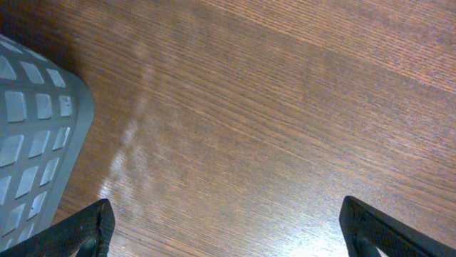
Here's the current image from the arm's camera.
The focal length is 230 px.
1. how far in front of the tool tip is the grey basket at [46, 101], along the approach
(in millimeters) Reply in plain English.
Around 97mm to go.
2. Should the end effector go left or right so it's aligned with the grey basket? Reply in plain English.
Left, I think.
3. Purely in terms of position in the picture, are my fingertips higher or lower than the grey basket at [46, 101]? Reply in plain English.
In the picture, the fingertips appear lower than the grey basket at [46, 101].
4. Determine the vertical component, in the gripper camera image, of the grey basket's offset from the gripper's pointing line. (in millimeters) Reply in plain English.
You need 14mm up.
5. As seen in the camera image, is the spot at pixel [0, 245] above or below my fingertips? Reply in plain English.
In the camera image, the spot at pixel [0, 245] is below the fingertips.
